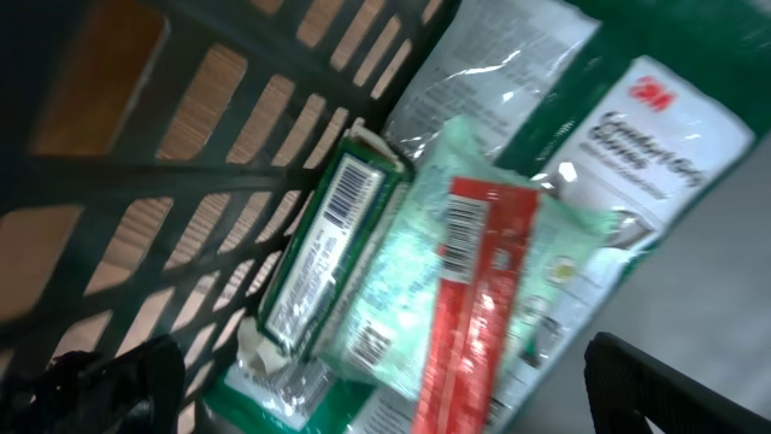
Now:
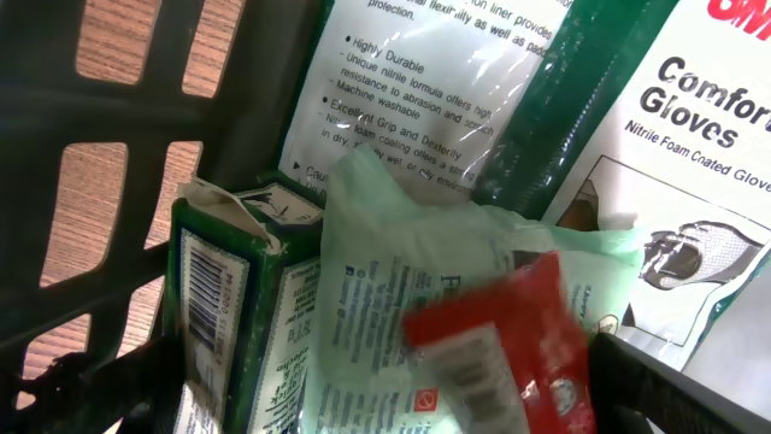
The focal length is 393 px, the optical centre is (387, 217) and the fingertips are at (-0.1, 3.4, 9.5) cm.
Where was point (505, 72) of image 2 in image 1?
[518, 103]
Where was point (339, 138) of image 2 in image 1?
[419, 122]
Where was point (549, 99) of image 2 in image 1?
[541, 122]
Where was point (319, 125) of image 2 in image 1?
[410, 113]
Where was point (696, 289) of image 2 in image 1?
[611, 251]
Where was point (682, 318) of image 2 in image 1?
[602, 268]
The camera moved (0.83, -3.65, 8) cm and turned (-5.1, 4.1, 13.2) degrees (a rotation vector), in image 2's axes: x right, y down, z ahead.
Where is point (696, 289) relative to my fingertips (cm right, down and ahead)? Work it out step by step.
Same point in image 1: (611, 251)
Lens distortion: small
Corrected for the turn = (611, 251) rotated by (5.1, -4.1, -13.2) degrees = (574, 169)
Shift in x = 574 - 696 = -122 px
Pixels from centre = 574 - 387 = 187 px
Depth = (focal length * move right - pixels from centre * move ahead) / shift = (393 * 0.83 - 187 * 8) / (-122) = (326.19 - 1496) / (-122) = -1169.81 / (-122) = 9.6 cm
Right of the camera: about 7.7 cm
Down from the camera: about 1.8 cm
From the fingertips = (right, down, depth) - fingertips = (7.7, 1.8, 9.6) - (-0.1, 3.4, 9.5) = (7.8, -1.6, 0.1) cm
Would the fingertips close on that exact spot? no
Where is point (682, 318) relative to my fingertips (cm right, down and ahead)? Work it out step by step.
Same point in image 1: (602, 268)
Lens distortion: small
Corrected for the turn = (602, 268) rotated by (5.1, -4.1, -13.2) degrees = (568, 187)
Shift in y = 187 - 318 = -131 px
Pixels from centre = 187 - 217 = -30 px
Depth = (focal length * move down - pixels from centre * move ahead) / shift = (393 * (-3.65) - (-30) * 8) / (-131) = (-1434.45 - (-240)) / (-131) = -1194.45 / (-131) = 9.1 cm
Right of the camera = (x - centre x) * depth / focal length = (682 - 387) * 9.1 / 393 = 6.8 cm
Down from the camera = (y - centre y) * depth / focal length = (318 - 217) * 9.1 / 393 = 2.3 cm
From the fingertips = (right, down, depth) - fingertips = (6.8, 2.3, 9.1) - (-0.1, 3.4, 9.5) = (6.9, -1.1, -0.4) cm
Would the fingertips close on that exact spot? no
